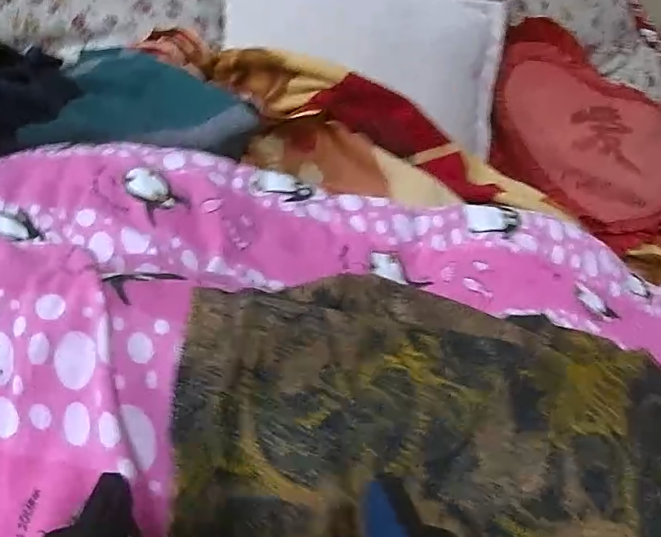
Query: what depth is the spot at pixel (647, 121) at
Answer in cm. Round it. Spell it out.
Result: Sixty-eight centimetres.
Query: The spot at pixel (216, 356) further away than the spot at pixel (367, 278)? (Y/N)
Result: N.
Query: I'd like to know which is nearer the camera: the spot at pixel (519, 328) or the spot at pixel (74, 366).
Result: The spot at pixel (74, 366).
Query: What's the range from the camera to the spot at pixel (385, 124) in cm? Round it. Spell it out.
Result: Fifty-four centimetres.
